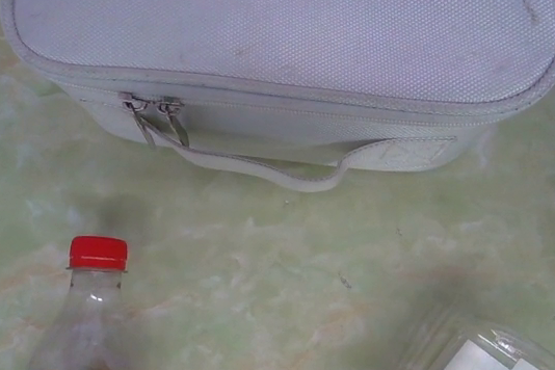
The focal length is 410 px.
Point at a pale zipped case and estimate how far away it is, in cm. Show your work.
Location: (285, 76)
Edge pixels: (68, 92), (547, 92)
Span in the image = 547 − 68 = 479 px
True span ≈ 21.7 cm
Distance = focal length × true span ÷ span in the image = 410 × 21.7 ÷ 479 = 18.6 cm
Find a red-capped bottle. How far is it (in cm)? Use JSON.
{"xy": [91, 357], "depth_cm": 25.2}
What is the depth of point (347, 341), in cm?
24.4
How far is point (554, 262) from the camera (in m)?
0.24
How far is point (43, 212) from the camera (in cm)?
26.8
